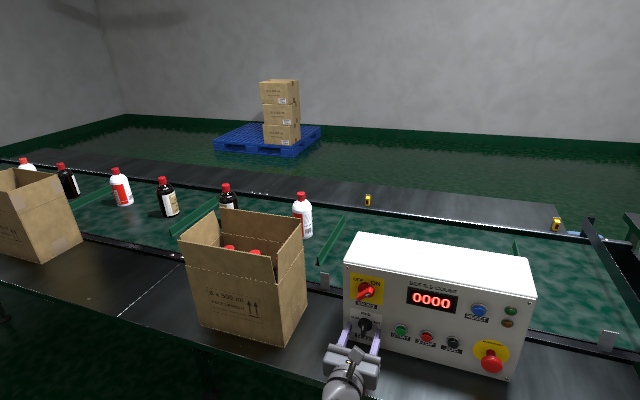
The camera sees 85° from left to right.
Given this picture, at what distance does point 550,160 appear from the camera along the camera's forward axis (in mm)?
3999

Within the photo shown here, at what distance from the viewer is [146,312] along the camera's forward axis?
97.9 cm

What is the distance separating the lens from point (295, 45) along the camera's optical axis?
193.85 inches

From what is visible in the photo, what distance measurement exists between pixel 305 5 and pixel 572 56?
10.720 feet

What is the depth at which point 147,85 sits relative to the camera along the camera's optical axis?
241.34 inches

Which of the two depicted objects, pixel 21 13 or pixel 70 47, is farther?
pixel 70 47

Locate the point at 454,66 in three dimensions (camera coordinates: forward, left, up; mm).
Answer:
(4344, -1679, 1666)

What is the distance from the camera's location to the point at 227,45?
17.332 feet

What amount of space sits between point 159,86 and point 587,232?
646.4 centimetres

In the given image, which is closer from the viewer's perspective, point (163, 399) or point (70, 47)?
point (163, 399)

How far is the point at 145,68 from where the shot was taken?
19.653 feet

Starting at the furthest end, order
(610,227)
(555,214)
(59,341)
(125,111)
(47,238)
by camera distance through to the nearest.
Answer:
(125,111), (610,227), (59,341), (555,214), (47,238)

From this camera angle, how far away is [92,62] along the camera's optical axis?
19.282 feet

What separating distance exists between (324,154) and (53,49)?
4.523 m

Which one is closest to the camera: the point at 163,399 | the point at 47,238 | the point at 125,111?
the point at 47,238

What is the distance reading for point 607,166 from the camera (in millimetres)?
3778

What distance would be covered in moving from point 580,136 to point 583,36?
1125 millimetres

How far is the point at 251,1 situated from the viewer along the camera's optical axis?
4877mm

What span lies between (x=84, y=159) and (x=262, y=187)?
133.7cm

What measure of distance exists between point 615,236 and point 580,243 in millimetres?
1847

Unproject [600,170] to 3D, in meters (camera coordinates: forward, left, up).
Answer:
(3.686, -2.970, 0.312)

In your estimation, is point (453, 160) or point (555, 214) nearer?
point (555, 214)

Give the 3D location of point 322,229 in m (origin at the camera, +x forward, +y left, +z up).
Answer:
(1.366, -0.010, -0.116)
